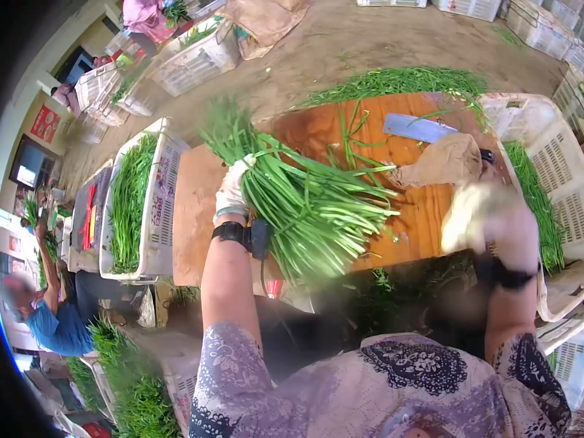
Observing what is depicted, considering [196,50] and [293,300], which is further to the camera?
[196,50]

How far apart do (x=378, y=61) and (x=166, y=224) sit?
50.41 inches

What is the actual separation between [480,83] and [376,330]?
53.29 inches

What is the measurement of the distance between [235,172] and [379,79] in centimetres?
83.0

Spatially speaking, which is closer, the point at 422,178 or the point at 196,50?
the point at 422,178

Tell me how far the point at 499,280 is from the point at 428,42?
4.722 feet

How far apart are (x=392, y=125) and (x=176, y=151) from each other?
34.19 inches

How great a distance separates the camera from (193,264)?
52.7cm

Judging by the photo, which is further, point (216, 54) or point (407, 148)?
point (216, 54)

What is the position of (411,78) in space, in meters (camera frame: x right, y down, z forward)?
(0.487, -0.614, 0.728)

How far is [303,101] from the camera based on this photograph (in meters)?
1.00

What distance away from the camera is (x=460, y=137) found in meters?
0.34

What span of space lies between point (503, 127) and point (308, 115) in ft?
2.46

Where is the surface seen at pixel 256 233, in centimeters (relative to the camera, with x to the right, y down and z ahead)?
(-6.1, 2.5, 38.6)

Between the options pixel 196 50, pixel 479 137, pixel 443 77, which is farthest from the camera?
pixel 196 50

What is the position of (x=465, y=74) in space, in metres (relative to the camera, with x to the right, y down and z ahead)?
(0.908, -0.822, 0.761)

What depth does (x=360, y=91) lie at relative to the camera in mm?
865

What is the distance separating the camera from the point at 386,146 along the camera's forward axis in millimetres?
434

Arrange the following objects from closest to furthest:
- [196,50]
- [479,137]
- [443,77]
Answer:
[479,137]
[443,77]
[196,50]

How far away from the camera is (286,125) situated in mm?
528

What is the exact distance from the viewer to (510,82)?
0.65 meters

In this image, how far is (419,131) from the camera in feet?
1.36

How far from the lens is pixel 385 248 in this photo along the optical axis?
0.39 metres
